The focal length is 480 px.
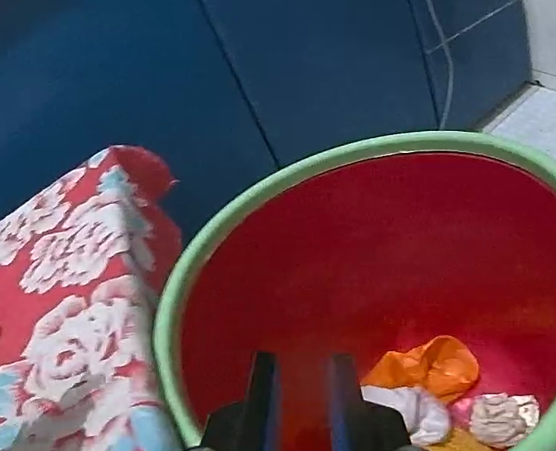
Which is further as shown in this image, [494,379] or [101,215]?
[494,379]

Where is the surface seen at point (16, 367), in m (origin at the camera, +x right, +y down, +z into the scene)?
(-0.169, 0.089, 0.268)

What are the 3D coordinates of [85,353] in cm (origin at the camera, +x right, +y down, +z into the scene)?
(-11.0, 7.2, 25.2)

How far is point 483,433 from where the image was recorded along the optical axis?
341mm

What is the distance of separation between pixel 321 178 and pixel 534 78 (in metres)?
1.107

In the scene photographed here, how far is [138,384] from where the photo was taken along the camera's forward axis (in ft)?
0.722

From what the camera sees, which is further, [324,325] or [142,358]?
[324,325]

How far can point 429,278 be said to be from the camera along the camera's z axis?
37.5 centimetres

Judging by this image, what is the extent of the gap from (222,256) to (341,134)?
61.0cm

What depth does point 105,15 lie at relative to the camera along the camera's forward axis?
581mm

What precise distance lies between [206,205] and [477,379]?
0.519 m

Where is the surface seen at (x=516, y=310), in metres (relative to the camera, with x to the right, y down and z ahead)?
(0.186, 0.066, 0.340)

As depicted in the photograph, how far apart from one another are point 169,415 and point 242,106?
605mm

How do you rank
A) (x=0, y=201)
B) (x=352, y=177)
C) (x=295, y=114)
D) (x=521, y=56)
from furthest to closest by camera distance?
1. (x=521, y=56)
2. (x=295, y=114)
3. (x=0, y=201)
4. (x=352, y=177)

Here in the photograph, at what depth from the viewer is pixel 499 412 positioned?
343mm

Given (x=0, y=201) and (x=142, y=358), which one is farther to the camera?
(x=0, y=201)

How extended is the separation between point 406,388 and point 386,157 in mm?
197

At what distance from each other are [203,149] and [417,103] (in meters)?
0.468

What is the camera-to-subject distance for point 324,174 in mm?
330

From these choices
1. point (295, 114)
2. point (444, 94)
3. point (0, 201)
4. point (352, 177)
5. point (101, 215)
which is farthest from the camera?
point (444, 94)

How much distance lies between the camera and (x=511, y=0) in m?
0.974

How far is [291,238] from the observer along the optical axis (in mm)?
344

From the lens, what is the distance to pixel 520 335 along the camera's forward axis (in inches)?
14.03
